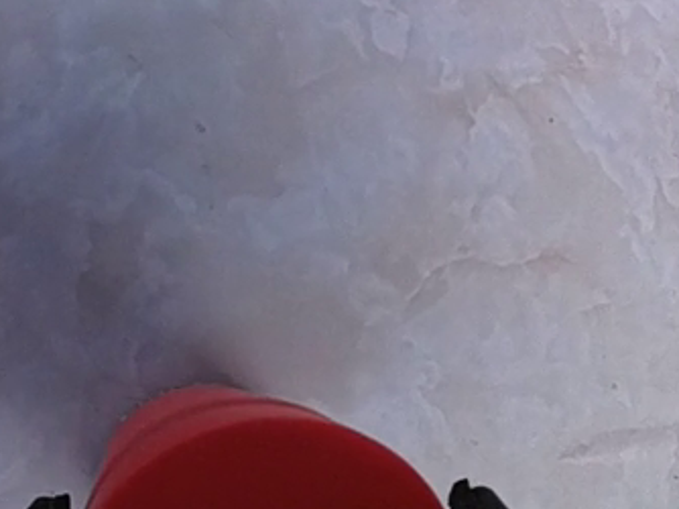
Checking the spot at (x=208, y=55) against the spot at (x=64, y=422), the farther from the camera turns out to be the spot at (x=208, y=55).
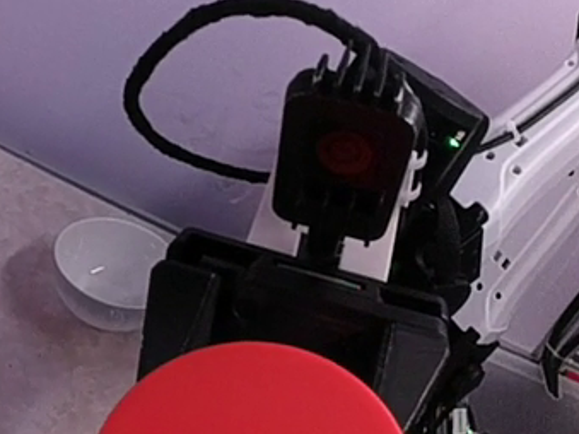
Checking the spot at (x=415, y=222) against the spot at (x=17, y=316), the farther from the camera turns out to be the spot at (x=17, y=316).
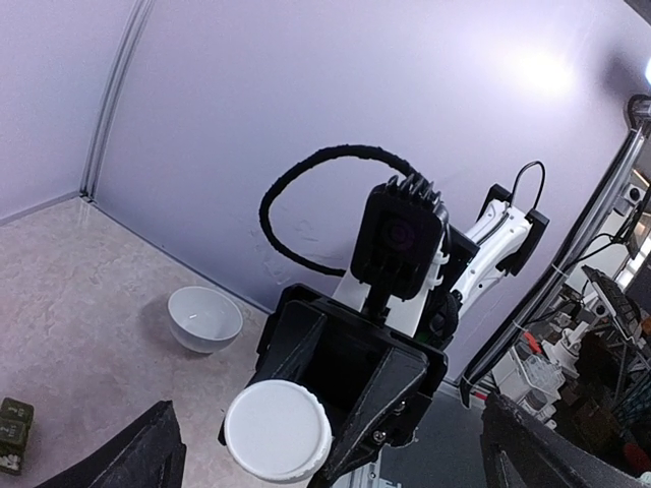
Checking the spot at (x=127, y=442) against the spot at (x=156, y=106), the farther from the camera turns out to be the spot at (x=156, y=106).
